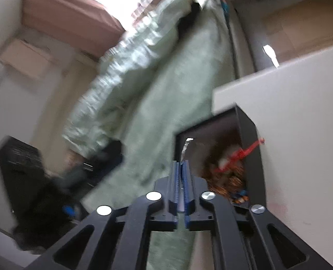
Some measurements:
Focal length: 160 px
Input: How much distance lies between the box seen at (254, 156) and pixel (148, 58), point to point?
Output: 57.1 cm
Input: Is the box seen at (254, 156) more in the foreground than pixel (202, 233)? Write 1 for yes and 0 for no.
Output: 1
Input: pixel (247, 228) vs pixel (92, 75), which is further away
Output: pixel (92, 75)
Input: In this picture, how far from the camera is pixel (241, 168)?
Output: 16.0 cm
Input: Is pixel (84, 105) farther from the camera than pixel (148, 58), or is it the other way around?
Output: pixel (84, 105)
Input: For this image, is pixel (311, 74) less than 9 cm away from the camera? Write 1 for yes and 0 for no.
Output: 0
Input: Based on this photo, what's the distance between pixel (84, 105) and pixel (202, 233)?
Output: 131.7 cm
